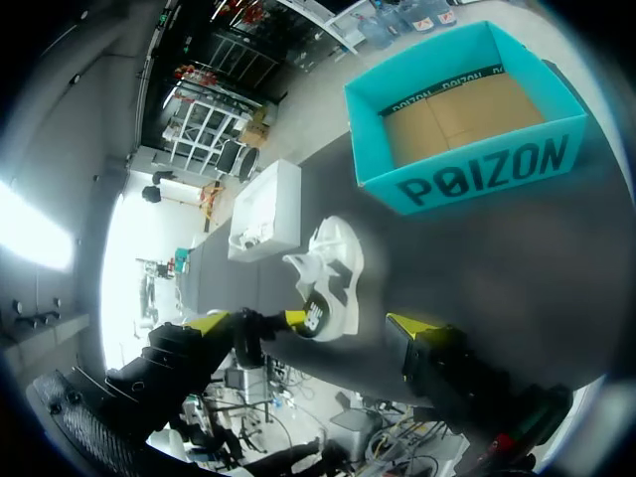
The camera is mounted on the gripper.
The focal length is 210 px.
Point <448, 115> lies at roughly 0.3 m from the camera.
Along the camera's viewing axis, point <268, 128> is 3.2 m out.
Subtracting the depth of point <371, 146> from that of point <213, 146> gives 3.2 m.
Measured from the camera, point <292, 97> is 2.8 m away.
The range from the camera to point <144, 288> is 1.3 m.
